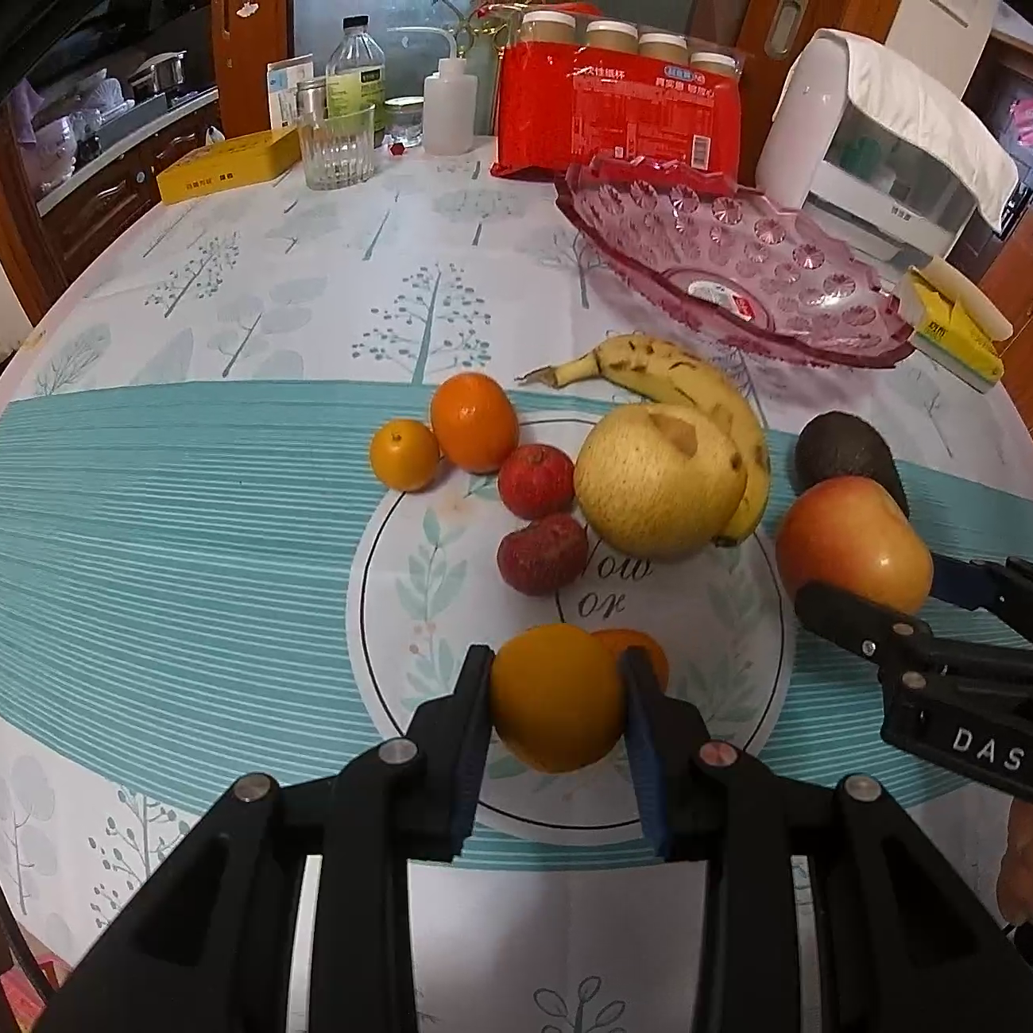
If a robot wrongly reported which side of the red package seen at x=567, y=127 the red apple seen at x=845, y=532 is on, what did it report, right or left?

Left

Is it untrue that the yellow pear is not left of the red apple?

Yes

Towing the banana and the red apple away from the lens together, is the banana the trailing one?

No

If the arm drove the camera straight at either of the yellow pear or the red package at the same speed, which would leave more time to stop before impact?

The red package

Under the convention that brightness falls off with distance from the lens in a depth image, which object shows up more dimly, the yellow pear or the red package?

The red package

